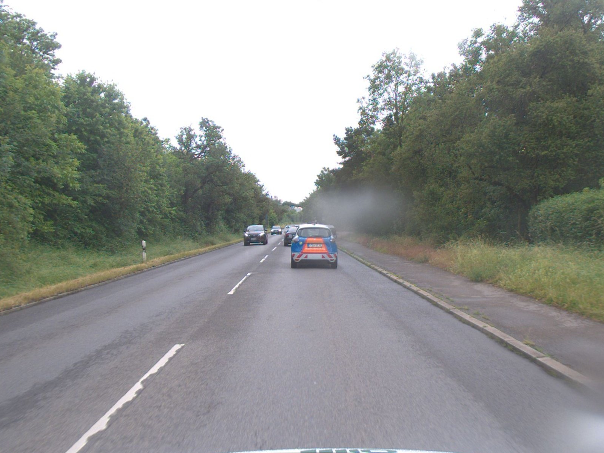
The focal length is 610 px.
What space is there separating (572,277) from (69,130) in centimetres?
2579

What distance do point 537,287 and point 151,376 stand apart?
8.79m

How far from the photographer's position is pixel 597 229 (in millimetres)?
16642

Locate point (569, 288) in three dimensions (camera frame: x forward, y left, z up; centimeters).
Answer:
(1167, -517, -115)

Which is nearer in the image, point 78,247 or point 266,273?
point 266,273

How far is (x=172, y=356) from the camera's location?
7.17m

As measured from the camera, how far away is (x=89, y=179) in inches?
1131

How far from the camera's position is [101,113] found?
32221 mm

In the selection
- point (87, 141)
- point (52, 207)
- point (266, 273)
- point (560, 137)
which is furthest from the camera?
point (87, 141)

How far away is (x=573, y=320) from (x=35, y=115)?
855 inches

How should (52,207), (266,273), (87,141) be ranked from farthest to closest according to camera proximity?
(87,141), (52,207), (266,273)

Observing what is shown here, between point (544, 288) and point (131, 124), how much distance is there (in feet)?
114

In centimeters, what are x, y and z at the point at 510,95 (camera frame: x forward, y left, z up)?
(2187, -757, 453)

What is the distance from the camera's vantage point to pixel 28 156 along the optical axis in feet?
73.7

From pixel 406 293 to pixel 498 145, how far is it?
9790 mm

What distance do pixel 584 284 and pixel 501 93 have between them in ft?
40.8

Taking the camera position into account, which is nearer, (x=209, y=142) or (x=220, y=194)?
(x=209, y=142)

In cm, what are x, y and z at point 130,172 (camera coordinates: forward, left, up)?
(3114, 871, 260)

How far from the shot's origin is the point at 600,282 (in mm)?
11173

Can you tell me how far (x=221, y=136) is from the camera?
54.4 metres

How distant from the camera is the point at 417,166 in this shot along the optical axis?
2371 cm

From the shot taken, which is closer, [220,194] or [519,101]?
[519,101]

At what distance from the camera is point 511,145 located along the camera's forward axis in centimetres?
2147
